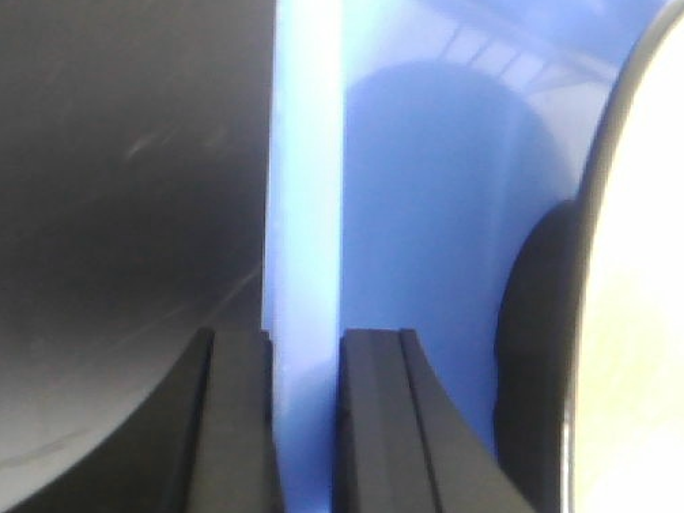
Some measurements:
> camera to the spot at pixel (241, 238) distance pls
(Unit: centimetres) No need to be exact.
32
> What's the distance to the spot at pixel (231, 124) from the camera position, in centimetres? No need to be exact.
31
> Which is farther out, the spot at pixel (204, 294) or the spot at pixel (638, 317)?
spot at pixel (204, 294)
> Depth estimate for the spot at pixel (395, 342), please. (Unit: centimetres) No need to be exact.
11
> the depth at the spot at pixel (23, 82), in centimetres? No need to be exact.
25
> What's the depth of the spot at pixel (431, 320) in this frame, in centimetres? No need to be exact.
20
